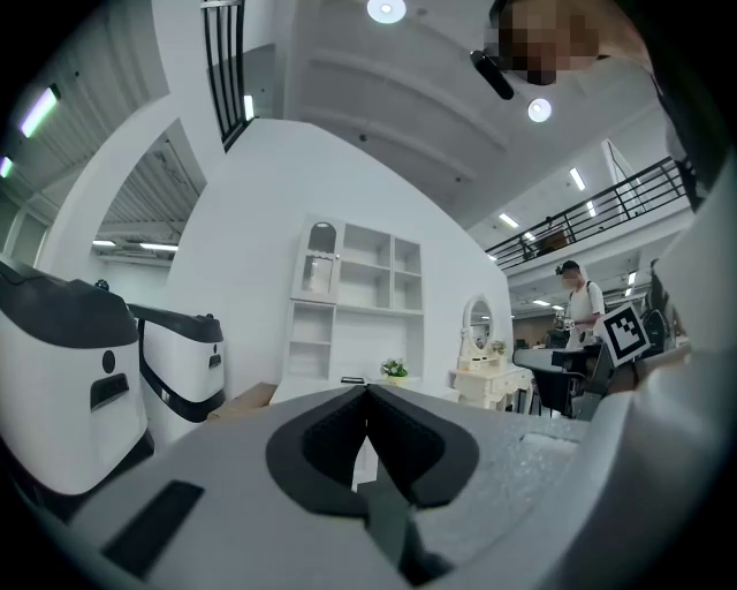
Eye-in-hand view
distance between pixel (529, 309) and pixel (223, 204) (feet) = 25.2
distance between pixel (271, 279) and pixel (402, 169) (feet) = 15.6
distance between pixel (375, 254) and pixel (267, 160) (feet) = 5.3
